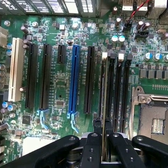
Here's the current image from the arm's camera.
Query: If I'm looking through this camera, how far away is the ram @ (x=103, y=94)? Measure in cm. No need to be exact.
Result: Depth: 18 centimetres.
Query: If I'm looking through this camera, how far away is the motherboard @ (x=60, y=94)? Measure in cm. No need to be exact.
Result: Depth: 19 centimetres.
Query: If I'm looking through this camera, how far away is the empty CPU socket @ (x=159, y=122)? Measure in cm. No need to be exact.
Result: Depth: 18 centimetres.
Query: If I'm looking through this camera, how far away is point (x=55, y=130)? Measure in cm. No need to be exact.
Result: Depth: 19 centimetres.
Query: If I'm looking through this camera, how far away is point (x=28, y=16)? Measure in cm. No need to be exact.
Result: Depth: 20 centimetres.
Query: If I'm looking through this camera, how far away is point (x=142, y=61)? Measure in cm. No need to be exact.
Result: Depth: 18 centimetres.
